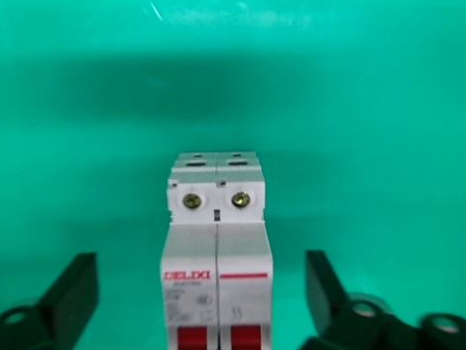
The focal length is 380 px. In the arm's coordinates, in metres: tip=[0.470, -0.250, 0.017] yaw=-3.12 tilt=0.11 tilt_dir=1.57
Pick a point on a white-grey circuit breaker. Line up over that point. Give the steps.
White-grey circuit breaker: pixel (217, 263)
Spot straight below the gripper: (201, 260)
Gap right in the image ≈ 0.008 m
Gap up in the image ≈ 0.023 m
Image right, in the arm's axes = (cos(yaw), sin(yaw)) = (cos(-3.12), sin(-3.12)) = (-1.000, -0.022)
Image up, in the arm's axes = (-sin(yaw), cos(yaw)) = (0.022, -1.000)
Move = gap right · image right + gap up · image up = 0.008 · (-1.000, -0.022) + 0.023 · (0.022, -1.000) = (-0.007, -0.023) m
New position = tip + move = (0.470, -0.250) + (-0.007, -0.023) = (0.463, -0.273) m
Length of the move = √((-0.007)² + (-0.023)²) = 0.024 m
Lined up already (within 0.02 m)? 0.024 ≥ 0.02, so no
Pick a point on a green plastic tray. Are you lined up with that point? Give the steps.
Green plastic tray: pixel (380, 82)
Spot straight below the gripper: (201, 260)
Gap right in the image ≈ 0.082 m
Gap up in the image ≈ 0.073 m
Image right, in the arm's axes = (cos(yaw), sin(yaw)) = (cos(-3.12), sin(-3.12)) = (-1.000, -0.022)
Image up, in the arm's axes = (-sin(yaw), cos(yaw)) = (0.022, -1.000)
Move = gap right · image right + gap up · image up = 0.082 · (-1.000, -0.022) + 0.073 · (0.022, -1.000) = (-0.080, -0.075) m
New position = tip + move = (0.470, -0.250) + (-0.080, -0.075) = (0.390, -0.325) m
Length of the move = √((-0.080)² + (-0.075)²) = 0.110 m
Lined up (within 0.02 m)? 0.110 ≥ 0.02, so no
